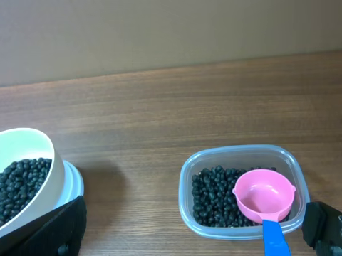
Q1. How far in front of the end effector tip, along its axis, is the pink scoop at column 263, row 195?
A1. approximately 18.1 cm

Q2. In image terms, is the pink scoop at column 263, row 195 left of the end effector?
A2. nope

